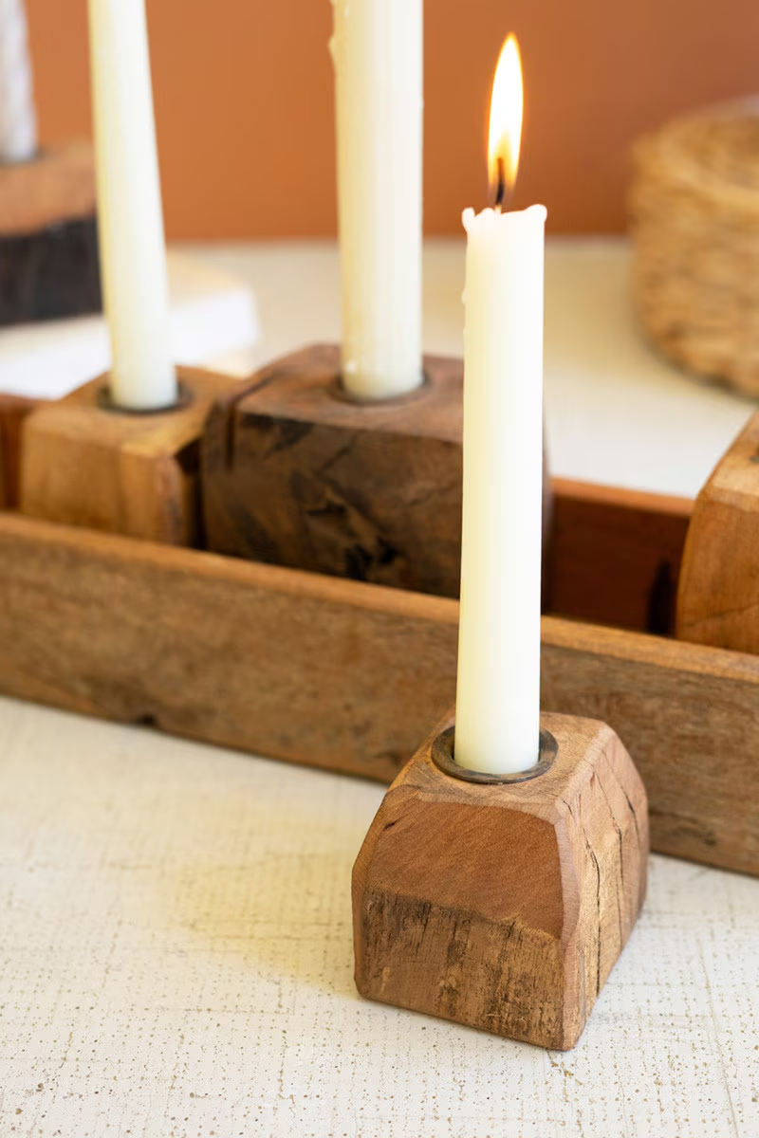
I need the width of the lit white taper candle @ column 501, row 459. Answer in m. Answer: 0.019
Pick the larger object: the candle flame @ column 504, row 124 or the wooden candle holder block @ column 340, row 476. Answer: wooden candle holder block
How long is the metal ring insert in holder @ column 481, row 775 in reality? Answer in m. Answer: 0.032
